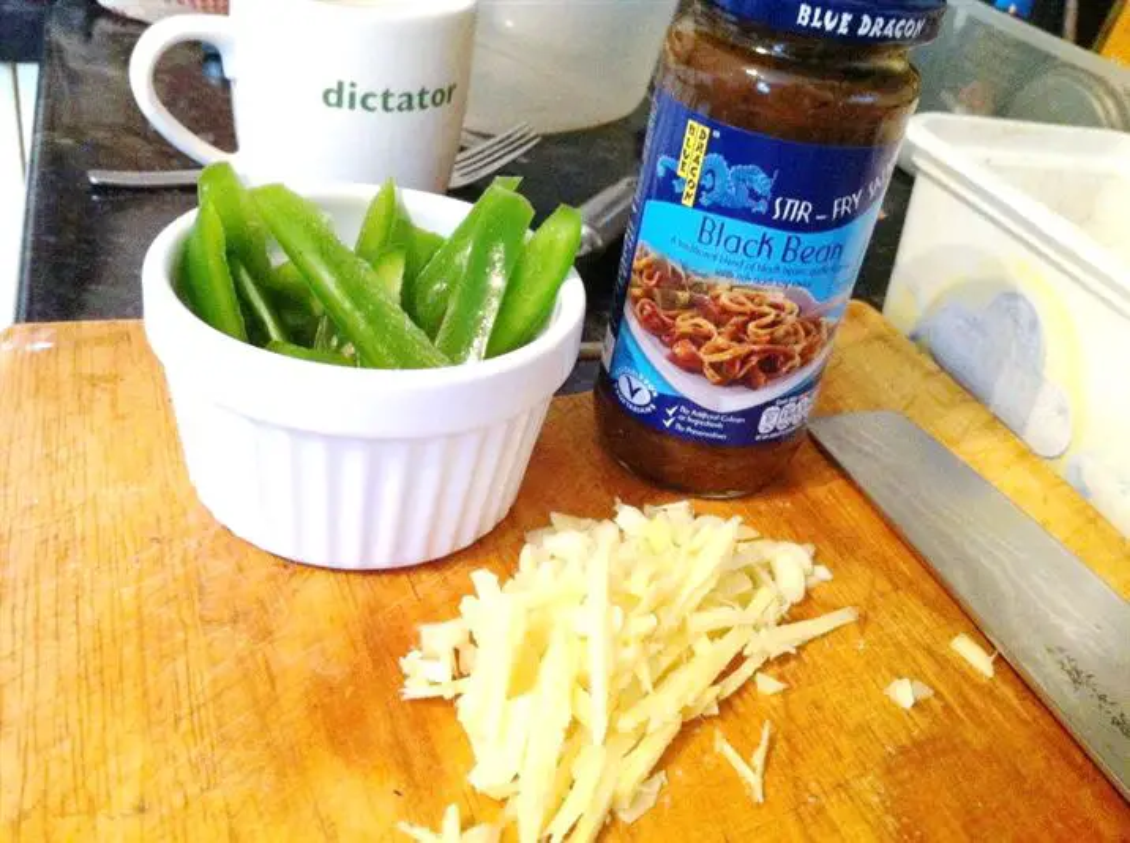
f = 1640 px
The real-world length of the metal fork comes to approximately 16.7 centimetres.
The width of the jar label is 8.1 centimetres.
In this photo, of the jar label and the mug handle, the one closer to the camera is the jar label.
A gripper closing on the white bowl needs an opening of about 9.3 centimetres.
